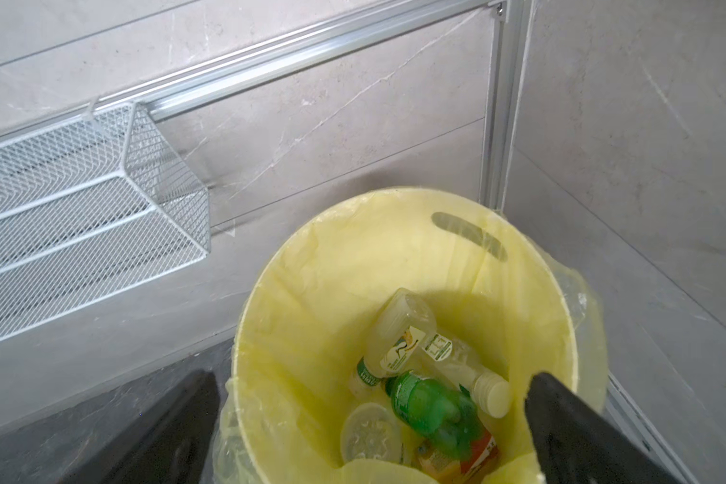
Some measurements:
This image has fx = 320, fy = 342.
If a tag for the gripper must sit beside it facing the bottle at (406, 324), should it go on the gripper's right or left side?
Right
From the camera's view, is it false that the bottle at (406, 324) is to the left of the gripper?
Yes
